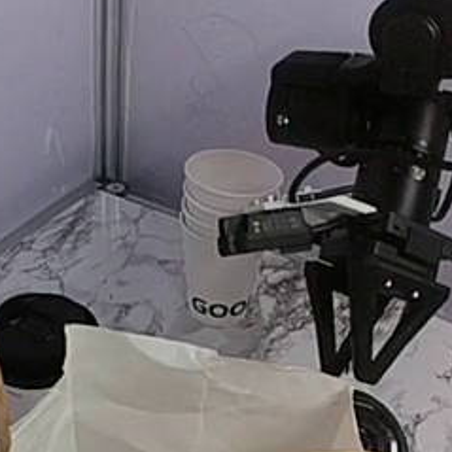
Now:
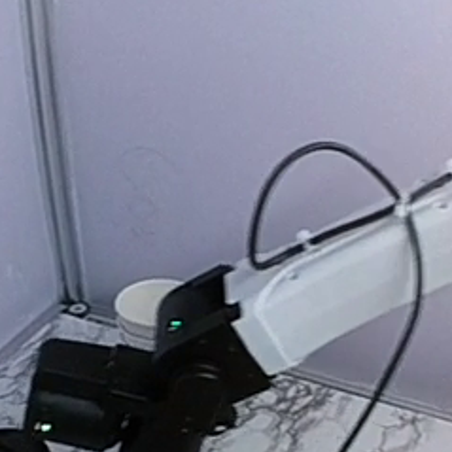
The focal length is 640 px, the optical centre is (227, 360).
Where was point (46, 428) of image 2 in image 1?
moved
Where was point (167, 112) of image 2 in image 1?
out of view
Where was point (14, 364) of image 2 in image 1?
[41, 237]
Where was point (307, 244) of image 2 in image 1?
moved
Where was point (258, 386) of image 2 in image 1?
moved
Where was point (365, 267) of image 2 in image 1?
moved
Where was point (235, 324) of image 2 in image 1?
moved
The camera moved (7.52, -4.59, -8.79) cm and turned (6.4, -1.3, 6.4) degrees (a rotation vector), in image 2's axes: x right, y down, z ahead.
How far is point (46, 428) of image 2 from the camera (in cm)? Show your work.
Match in image 1: it moved, so can't triangulate
Depth by eye: about 40.7 cm
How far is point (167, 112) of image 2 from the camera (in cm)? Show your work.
Match in image 1: out of view, so can't triangulate
Depth by eye: about 76.1 cm
